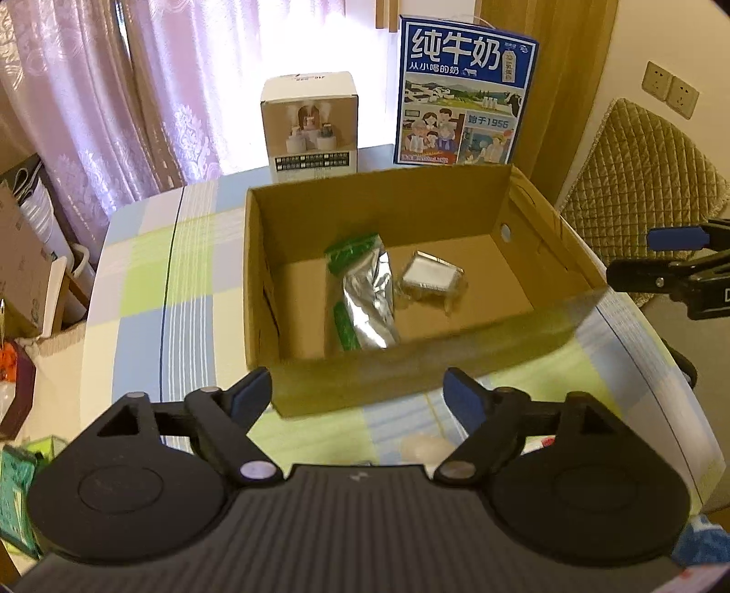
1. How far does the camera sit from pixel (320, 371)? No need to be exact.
About 10 inches.
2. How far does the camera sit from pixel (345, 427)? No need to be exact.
About 13 inches.
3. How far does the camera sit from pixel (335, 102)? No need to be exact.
About 15 inches.
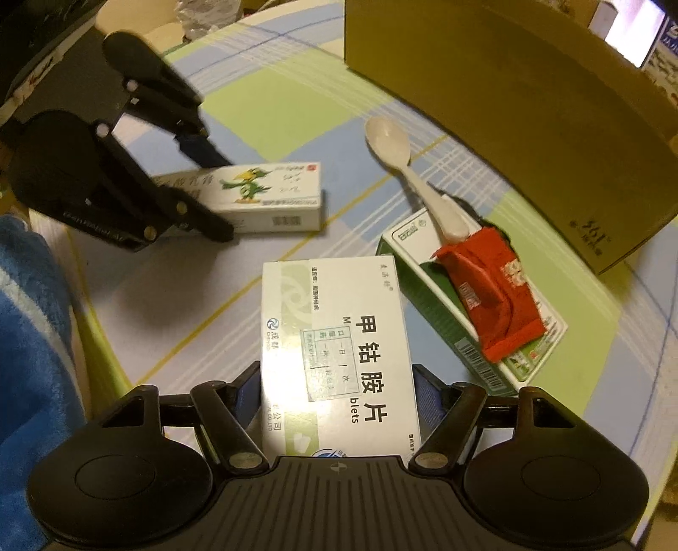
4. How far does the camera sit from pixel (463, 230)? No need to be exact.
About 6 inches.
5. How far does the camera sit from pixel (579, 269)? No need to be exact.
About 8 inches.
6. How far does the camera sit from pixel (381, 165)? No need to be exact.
About 9 inches.
